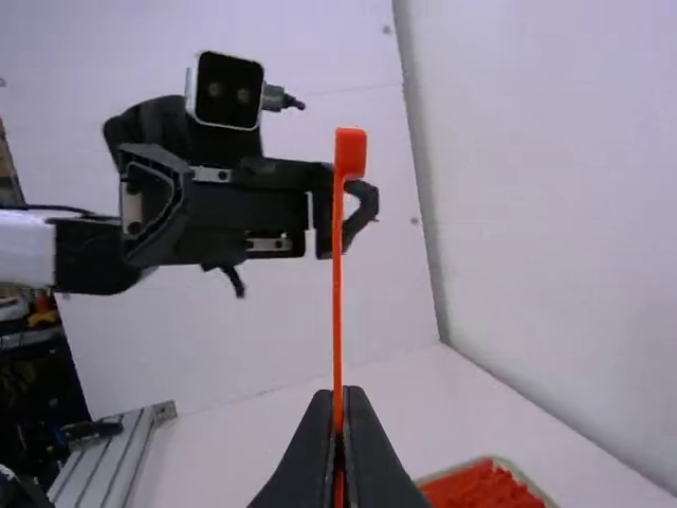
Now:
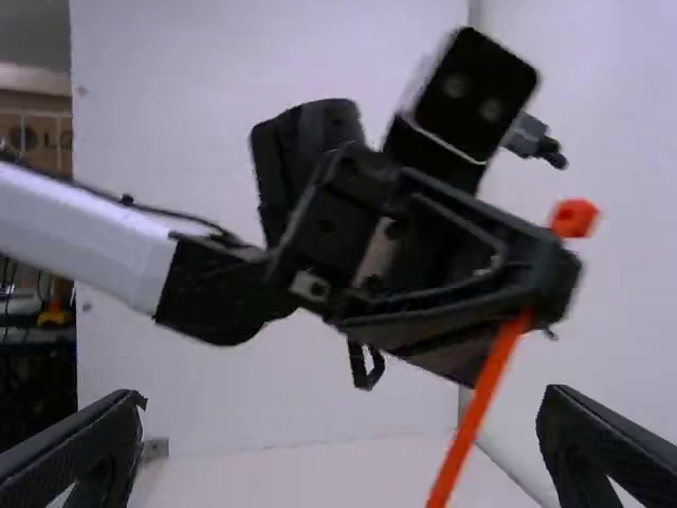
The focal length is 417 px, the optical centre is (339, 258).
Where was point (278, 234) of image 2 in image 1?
moved
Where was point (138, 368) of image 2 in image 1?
[129, 344]
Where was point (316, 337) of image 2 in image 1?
[292, 282]
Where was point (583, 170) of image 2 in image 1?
[508, 74]
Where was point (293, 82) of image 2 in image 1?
[216, 34]
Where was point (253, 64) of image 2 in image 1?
[170, 22]
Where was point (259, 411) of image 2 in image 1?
[252, 360]
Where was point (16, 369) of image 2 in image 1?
[21, 373]
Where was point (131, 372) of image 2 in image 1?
[124, 348]
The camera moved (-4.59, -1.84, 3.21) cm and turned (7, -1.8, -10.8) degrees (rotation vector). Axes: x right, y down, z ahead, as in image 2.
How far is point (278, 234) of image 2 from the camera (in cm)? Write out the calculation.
Same point in image 1: it moved, so can't triangulate
Estimated depth: about 24.8 cm
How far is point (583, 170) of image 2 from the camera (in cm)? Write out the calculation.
Same point in image 1: (508, 74)
Lens distortion: small
Corrected for the turn = (508, 74) rotated by (-7, 1.8, 10.8) degrees = (542, 164)
Parallax in x = 542 - 583 = -41 px
Pixels from centre = 542 - 339 = 203 px
Depth = (focal length * move right - pixels from centre * move ahead) / parallax = (417 * (-4.59) - 203 * 3.21) / (-41) = (-1914.03 - 651.63) / (-41) = -2565.66 / (-41) = 62.6 cm
